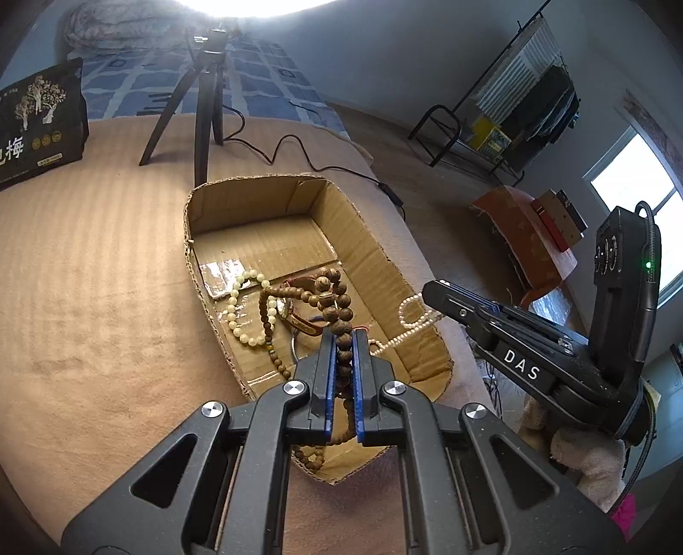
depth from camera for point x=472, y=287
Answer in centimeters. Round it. Roughly 106 cm.
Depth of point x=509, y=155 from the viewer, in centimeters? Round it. Roughly 186 cm.
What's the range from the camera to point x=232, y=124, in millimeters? Roughly 379 mm.
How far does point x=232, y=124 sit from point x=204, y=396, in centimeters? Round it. Roughly 42 cm.
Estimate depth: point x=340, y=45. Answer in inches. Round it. Roughly 45 in.
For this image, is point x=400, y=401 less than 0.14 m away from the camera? Yes.
